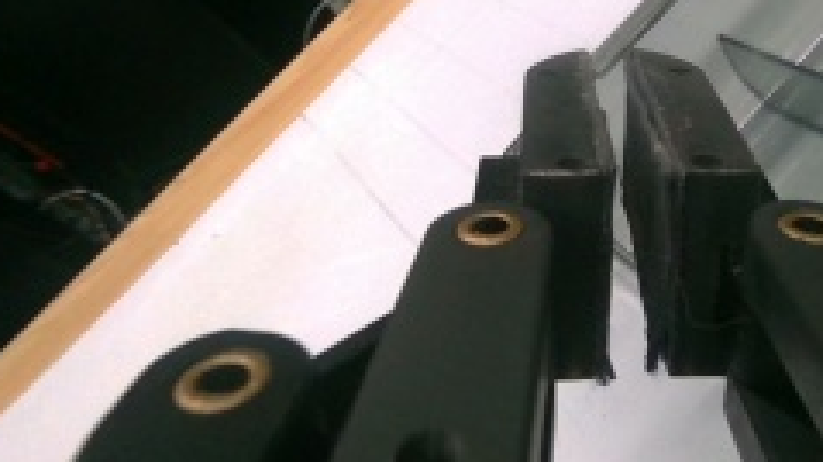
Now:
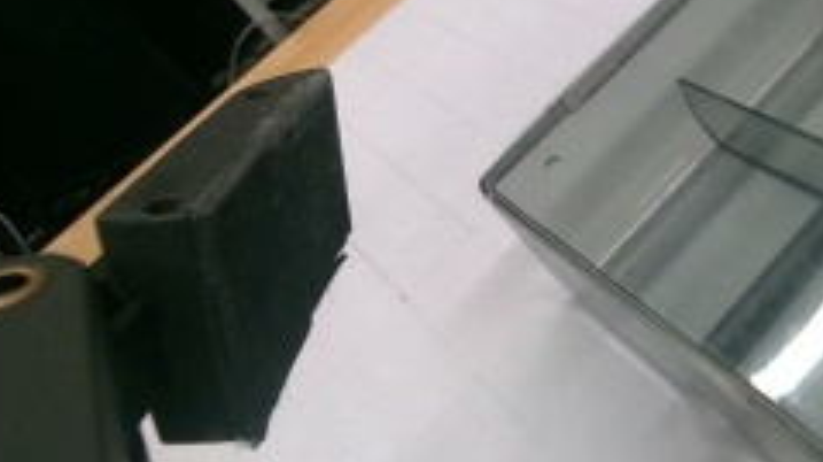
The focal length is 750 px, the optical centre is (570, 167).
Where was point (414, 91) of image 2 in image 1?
[456, 62]
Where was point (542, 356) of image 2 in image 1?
hidden
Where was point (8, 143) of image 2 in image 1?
[107, 130]
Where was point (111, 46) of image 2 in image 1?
[192, 33]
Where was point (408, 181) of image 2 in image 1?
[449, 155]
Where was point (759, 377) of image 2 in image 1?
hidden
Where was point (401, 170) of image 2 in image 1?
[443, 144]
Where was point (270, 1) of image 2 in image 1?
out of view
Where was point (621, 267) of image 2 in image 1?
hidden
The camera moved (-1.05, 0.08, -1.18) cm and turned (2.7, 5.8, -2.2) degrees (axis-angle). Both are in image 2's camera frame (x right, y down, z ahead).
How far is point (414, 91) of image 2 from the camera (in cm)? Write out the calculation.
In image 1: (456, 62)
Lens distortion: small
Corrected for the turn = (456, 62) rotated by (-2.7, -5.8, 2.2) degrees = (381, 90)
Shift in x = 381 − 414 = -33 px
Pixels from centre = 381 − 570 = -189 px
Depth = (focal length × move right − pixels from centre × move ahead) ÷ shift = (750 × (-1.05) − (-189) × (-1.18)) ÷ (-33) = (-787.5 − 223.02) ÷ (-33) = -1010.52 ÷ (-33) = 30.6 cm
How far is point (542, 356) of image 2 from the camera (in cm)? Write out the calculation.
In image 1: hidden, so can't triangulate
Depth by eye ≈ 20.0 cm
